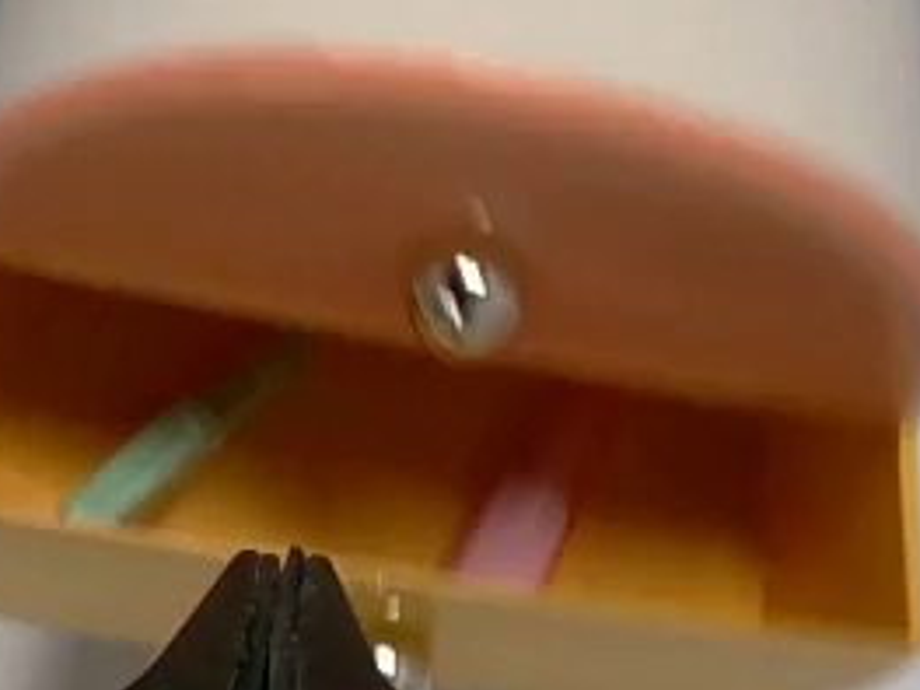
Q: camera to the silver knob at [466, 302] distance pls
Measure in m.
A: 0.255 meters
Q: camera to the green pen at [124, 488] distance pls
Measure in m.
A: 0.333 meters
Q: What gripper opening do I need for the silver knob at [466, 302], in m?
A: 0.020 meters
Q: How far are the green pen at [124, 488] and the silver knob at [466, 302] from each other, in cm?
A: 11.5 centimeters
